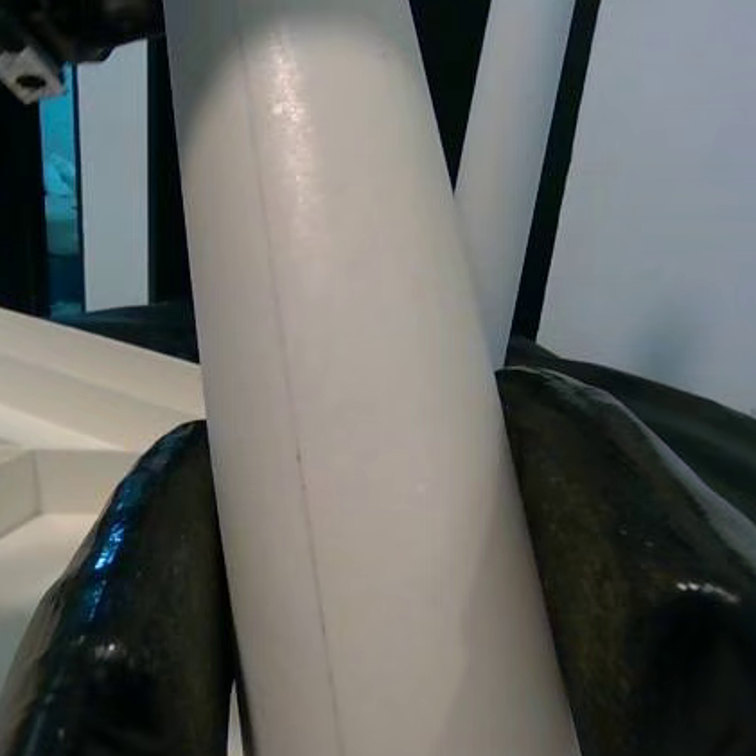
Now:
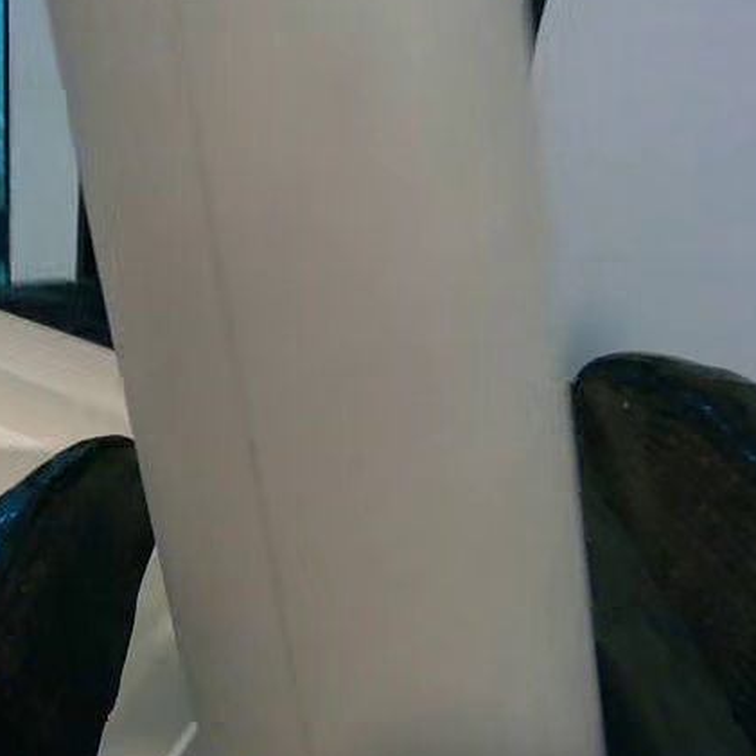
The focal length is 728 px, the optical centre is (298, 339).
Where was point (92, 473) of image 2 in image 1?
on the gripper
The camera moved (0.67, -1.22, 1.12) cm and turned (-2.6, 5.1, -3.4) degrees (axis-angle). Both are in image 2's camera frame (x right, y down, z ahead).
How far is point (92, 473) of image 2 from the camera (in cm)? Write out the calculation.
Same point in image 1: it moves with the camera, so can't triangulate
Depth by eye ≈ 8.1 cm
